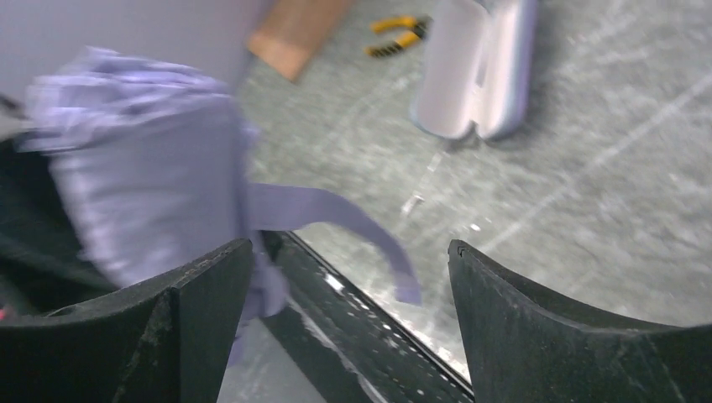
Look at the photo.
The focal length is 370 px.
- the fabric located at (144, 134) lateral offset relative to the gripper: Left: 7.2 cm.
- jaw tip to the case distance: 34.6 cm.
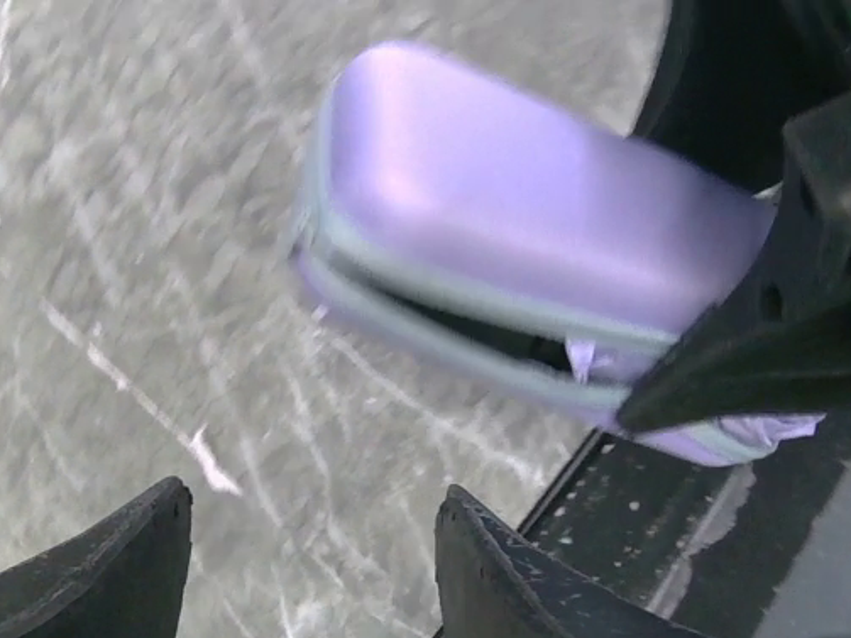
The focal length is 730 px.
- the case lateral offset relative to the gripper: Right: 4.3 cm.
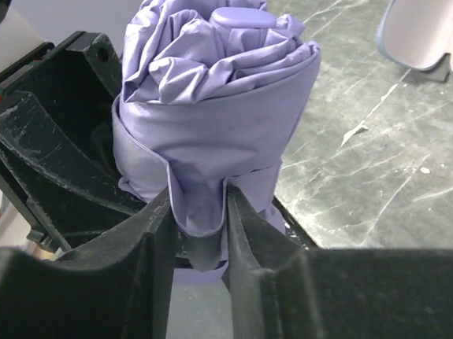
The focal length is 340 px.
- the umbrella lateral offset relative to the gripper: Right: 0.8 cm.
